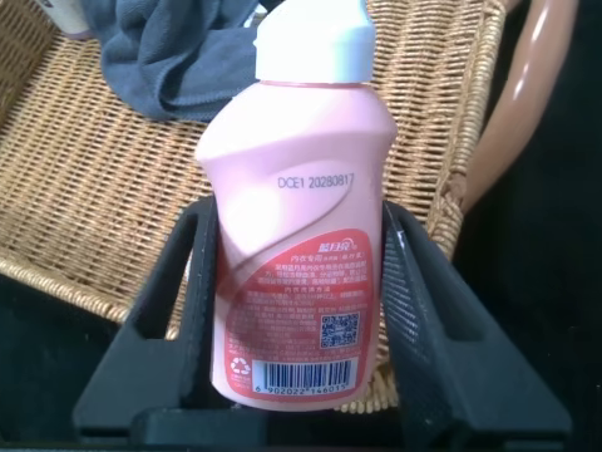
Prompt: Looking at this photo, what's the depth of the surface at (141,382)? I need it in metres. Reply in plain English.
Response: The range from the camera to the surface at (141,382) is 0.068 m.

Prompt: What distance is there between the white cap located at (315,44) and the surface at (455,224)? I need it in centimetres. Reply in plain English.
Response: The white cap located at (315,44) and the surface at (455,224) are 10.4 cm apart.

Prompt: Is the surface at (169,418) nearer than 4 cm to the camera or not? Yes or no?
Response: No

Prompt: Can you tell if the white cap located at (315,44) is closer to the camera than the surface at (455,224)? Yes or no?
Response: Yes

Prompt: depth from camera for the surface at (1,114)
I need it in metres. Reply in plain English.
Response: Relative to the camera, the surface at (1,114) sits at a depth of 0.347 m.

